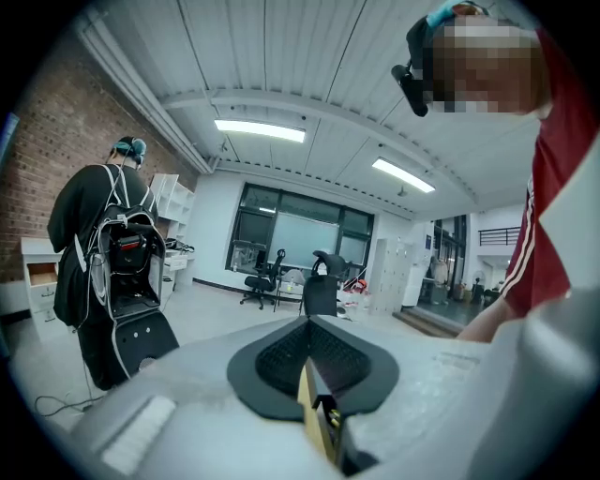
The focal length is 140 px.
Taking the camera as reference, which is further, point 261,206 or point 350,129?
point 261,206

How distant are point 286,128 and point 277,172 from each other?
1.700 meters

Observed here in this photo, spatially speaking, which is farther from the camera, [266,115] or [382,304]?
[382,304]

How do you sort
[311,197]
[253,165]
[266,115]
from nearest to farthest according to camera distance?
[266,115]
[253,165]
[311,197]

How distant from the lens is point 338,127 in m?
1.572

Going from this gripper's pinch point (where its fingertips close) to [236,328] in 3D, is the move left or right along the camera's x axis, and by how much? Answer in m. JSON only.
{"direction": "left", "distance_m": 0.894}

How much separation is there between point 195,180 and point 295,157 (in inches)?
93.26

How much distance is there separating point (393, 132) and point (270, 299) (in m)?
3.495

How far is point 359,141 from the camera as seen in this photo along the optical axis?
1.713m

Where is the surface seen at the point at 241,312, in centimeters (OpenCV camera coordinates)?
(-100.9, 108.8, 202.1)

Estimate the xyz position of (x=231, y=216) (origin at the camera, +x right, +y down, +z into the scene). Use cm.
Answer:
(-160.9, -62.9, 285.6)

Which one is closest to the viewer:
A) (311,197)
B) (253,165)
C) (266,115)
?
(266,115)

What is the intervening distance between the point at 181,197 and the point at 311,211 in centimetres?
289.7

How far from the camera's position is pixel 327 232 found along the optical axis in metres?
3.566

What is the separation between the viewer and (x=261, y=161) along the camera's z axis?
2738mm

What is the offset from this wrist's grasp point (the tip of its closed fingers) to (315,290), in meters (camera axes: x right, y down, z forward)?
(0.057, 0.219, 0.709)

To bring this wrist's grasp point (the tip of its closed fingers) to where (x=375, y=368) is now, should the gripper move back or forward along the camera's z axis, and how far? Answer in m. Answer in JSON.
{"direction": "back", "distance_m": 0.056}

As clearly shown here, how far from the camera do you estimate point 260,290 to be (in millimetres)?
2556

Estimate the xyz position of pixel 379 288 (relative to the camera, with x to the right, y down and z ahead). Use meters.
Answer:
(1.690, 0.989, 2.911)

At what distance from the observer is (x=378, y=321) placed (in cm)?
257.9

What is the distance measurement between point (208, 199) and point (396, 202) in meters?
4.574

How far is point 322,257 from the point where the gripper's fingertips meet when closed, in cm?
74.3

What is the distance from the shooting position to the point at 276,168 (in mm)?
2955

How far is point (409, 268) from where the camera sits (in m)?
3.055

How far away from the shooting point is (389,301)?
2.951m

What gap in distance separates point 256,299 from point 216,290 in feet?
2.858

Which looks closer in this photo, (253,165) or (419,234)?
(253,165)
